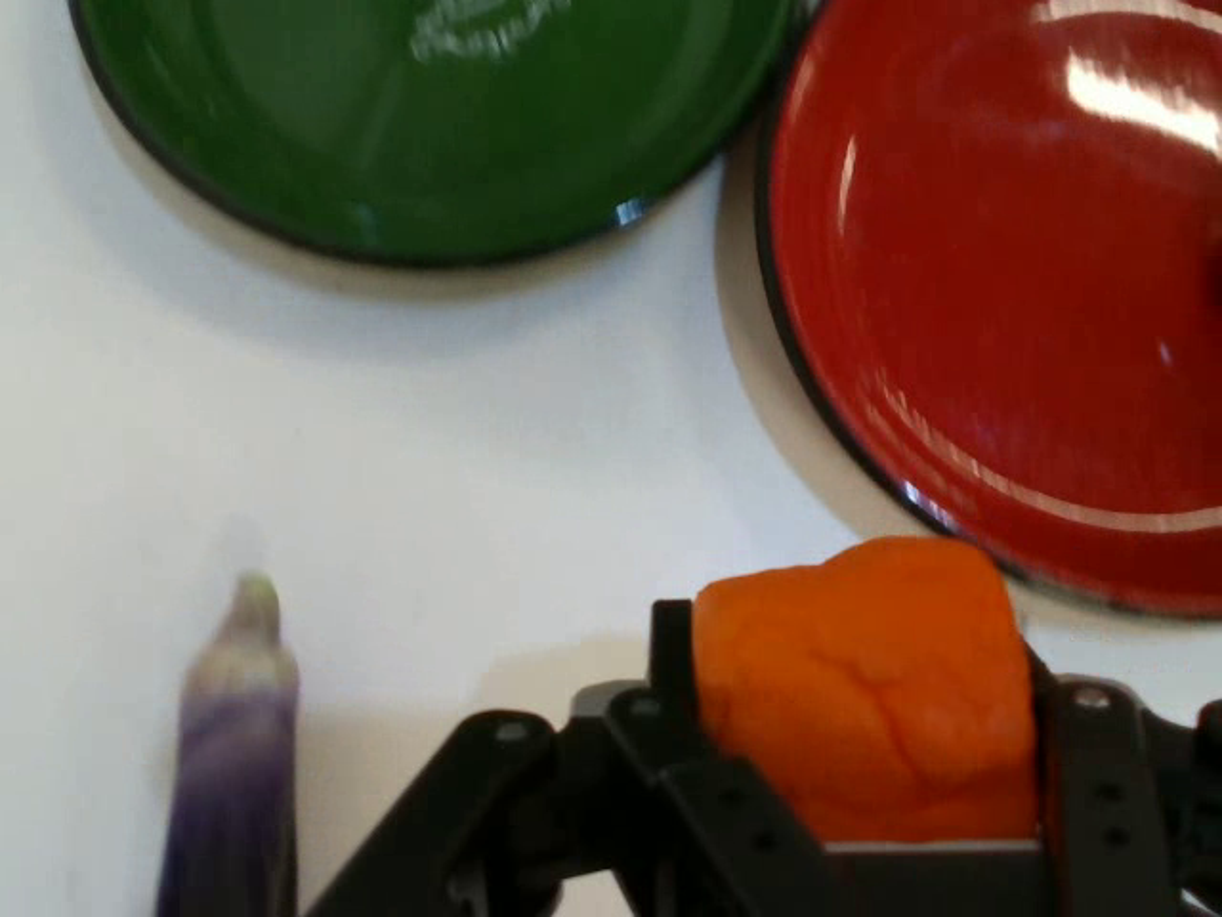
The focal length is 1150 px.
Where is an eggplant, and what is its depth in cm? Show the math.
Position in the image: (233, 765)
Endpoints: (178, 744), (294, 745)
Apparent size = sqrt((294 - 178)^2 + (745 - 744)^2) = 116 px
True size ≈ 2.9 cm
Distance from the camera = focal length * true size / apparent size = 1150 * 2.9 / 116 = 28.8 cm
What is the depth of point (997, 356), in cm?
35.0
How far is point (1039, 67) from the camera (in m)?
0.364
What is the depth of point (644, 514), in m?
0.347
